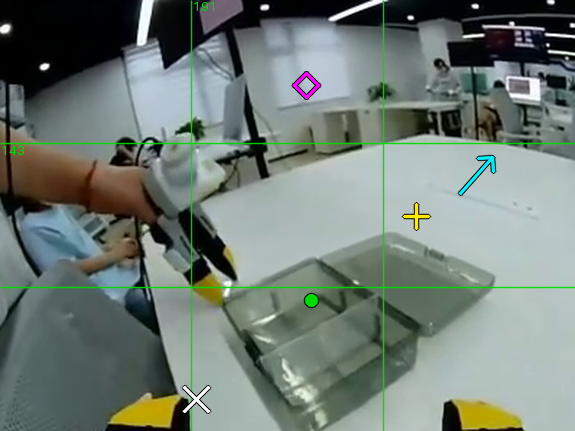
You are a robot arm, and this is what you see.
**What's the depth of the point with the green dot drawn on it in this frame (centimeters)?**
Approx. 33.8 centimetres

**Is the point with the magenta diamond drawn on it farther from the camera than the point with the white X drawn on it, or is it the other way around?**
The point with the magenta diamond drawn on it

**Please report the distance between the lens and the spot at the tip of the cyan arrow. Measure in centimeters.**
Approx. 77.2 centimetres

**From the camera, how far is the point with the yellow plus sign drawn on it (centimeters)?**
Approx. 49.2 centimetres

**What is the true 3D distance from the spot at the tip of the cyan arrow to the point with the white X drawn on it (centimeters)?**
Approx. 94.6 centimetres

